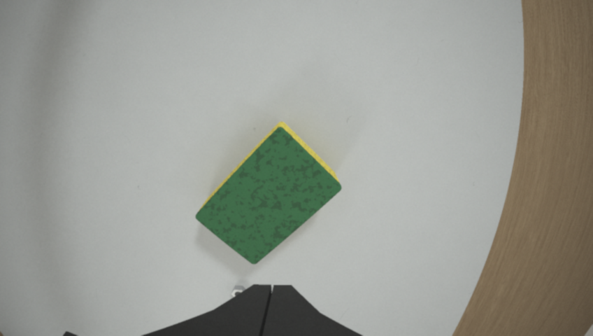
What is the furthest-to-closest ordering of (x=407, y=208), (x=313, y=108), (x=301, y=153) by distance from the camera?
1. (x=407, y=208)
2. (x=313, y=108)
3. (x=301, y=153)

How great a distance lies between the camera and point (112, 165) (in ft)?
0.680

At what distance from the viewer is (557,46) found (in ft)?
2.677

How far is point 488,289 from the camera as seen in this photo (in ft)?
4.063

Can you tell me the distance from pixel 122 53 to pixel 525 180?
1551 millimetres

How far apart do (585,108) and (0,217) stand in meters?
2.254

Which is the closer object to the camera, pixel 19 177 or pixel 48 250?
pixel 19 177

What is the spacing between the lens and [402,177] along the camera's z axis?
8.46 inches

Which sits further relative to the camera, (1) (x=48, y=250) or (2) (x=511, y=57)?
(1) (x=48, y=250)

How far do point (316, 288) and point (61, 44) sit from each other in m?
0.346

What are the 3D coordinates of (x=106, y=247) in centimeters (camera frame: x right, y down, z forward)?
(-20.3, 8.4, 23.4)

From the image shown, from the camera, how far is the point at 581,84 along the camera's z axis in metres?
0.867

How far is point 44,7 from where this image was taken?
155 millimetres

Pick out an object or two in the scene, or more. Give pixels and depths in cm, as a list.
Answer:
- sponge (268, 194): 18.3 cm
- nut (237, 289): 24.0 cm

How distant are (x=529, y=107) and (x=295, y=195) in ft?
4.397

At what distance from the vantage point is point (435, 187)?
0.218 meters

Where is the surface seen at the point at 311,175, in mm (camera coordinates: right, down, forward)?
(10, 4, 179)

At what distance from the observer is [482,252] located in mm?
244
